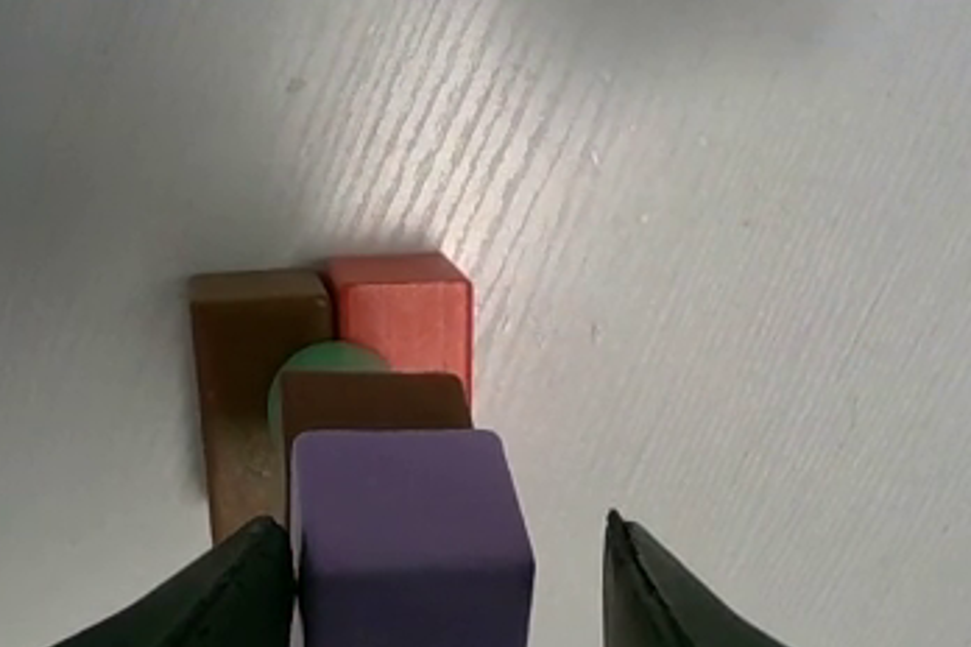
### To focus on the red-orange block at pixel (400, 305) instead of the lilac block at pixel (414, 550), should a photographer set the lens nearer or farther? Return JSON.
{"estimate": "farther"}

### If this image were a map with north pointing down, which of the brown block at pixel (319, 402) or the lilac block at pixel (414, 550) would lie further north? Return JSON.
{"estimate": "the lilac block"}

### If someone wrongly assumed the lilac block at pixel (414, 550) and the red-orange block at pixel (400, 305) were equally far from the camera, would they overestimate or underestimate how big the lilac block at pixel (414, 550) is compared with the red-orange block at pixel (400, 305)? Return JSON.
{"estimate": "overestimate"}

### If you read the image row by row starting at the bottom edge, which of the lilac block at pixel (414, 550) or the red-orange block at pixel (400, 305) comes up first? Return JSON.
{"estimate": "the lilac block"}

